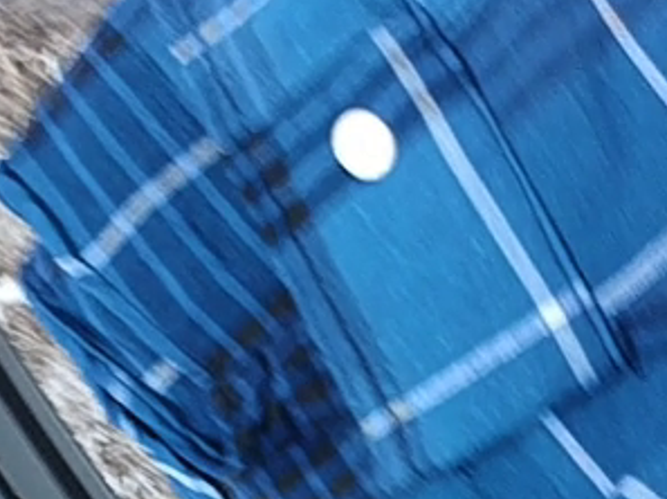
Relative to pixel (594, 23), pixel (169, 279) is further back by four centimetres.
From the viewpoint of this photo, pixel (403, 380) is fifteen centimetres away.
Depth-wise, pixel (30, 160) exceeds pixel (333, 126) by three centimetres.
Between pixel (223, 219) and pixel (645, 109), the one closer to the camera is pixel (645, 109).
A string stretched from pixel (645, 109) to pixel (169, 279) would measure eleven centimetres.
Pixel (333, 126) and pixel (403, 380) are five centimetres apart.
